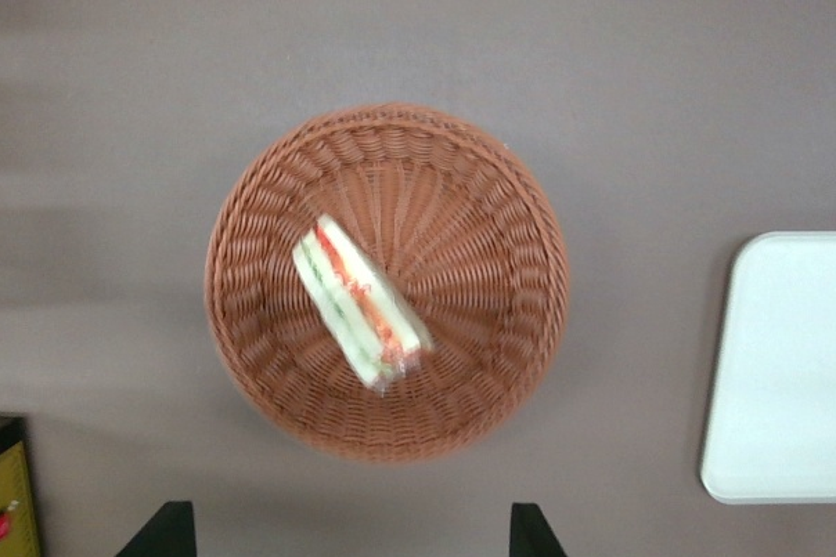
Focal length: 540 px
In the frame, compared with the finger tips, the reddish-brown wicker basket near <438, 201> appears higher.
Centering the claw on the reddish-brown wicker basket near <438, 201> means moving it 0.049 m right and 0.119 m up.
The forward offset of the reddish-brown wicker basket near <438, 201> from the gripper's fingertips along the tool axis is 0.316 m.
